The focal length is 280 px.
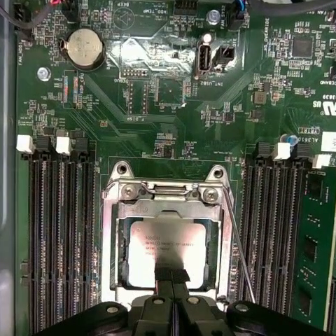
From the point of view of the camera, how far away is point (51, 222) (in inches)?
6.22

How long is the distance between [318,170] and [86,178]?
0.127 meters

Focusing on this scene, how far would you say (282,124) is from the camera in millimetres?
163

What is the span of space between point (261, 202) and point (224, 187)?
23mm

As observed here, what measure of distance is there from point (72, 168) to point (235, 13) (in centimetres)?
12.0

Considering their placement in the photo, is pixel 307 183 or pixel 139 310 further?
pixel 307 183

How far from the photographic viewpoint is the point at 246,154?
0.163m

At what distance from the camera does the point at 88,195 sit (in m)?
0.158

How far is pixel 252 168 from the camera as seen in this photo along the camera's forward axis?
0.159m

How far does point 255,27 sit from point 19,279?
0.202 meters

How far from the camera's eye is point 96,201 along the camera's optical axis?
15.9cm

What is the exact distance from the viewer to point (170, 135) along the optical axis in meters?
0.160

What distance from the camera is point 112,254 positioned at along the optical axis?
0.161 m

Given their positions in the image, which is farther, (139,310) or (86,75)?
(86,75)

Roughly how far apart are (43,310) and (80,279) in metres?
0.030

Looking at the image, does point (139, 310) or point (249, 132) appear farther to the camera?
point (249, 132)

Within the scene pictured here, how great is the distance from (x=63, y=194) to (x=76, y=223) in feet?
0.062

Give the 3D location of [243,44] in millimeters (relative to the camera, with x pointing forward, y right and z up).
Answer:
(159, 43, 70)

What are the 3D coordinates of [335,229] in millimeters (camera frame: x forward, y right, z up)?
(135, 80, -29)

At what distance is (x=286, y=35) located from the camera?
0.160 metres

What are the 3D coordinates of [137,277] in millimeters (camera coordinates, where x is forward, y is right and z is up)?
(157, -18, -63)
